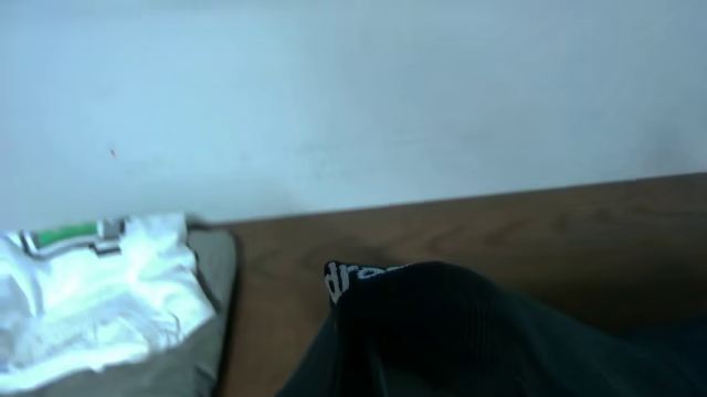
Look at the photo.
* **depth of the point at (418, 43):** 46.1 cm
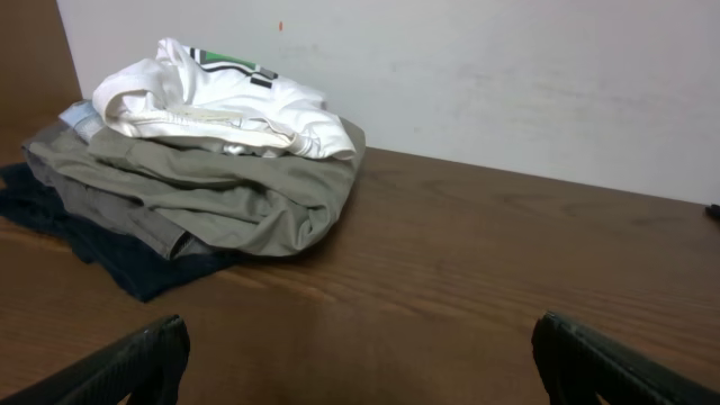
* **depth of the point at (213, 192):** 31.2 cm
